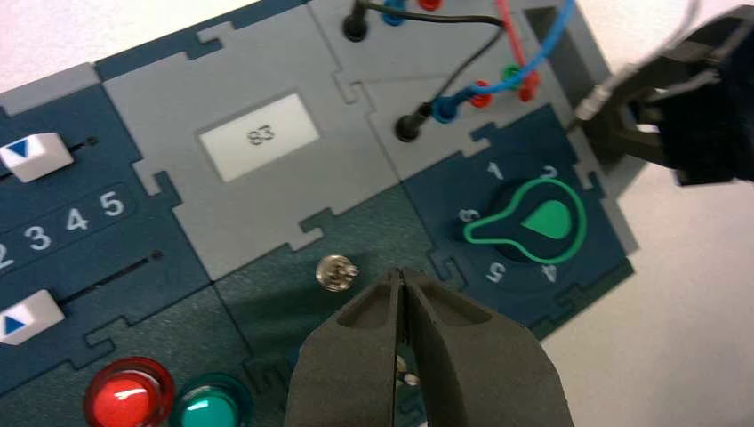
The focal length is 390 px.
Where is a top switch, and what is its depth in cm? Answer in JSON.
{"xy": [336, 272], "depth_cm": 18.2}
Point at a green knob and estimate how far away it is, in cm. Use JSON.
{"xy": [533, 221], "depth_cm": 18.3}
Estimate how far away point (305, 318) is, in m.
0.178
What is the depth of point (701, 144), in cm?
13.4
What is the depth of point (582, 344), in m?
0.307
